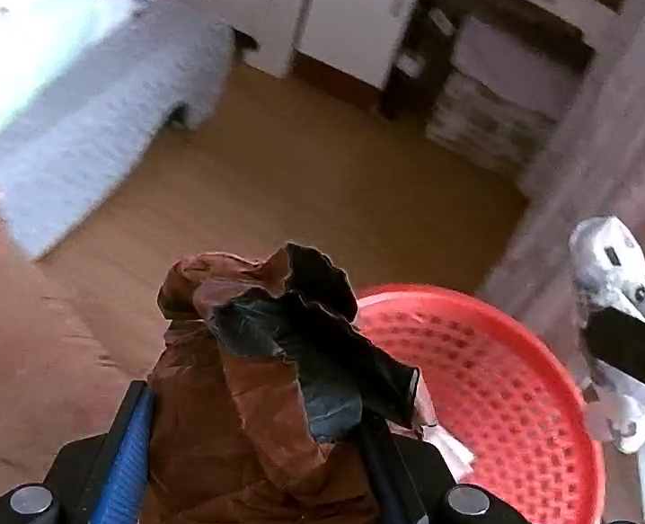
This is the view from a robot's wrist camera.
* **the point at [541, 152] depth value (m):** 1.355
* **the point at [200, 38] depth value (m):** 1.094
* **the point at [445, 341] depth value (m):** 0.368
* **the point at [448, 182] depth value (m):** 1.479
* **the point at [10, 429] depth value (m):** 0.168
